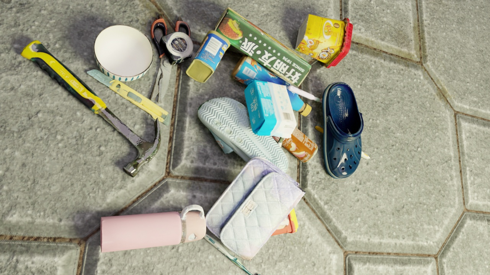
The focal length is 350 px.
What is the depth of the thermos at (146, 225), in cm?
68.6
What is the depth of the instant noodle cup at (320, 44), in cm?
95.3
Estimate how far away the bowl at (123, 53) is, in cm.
74.0
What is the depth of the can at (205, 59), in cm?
80.0
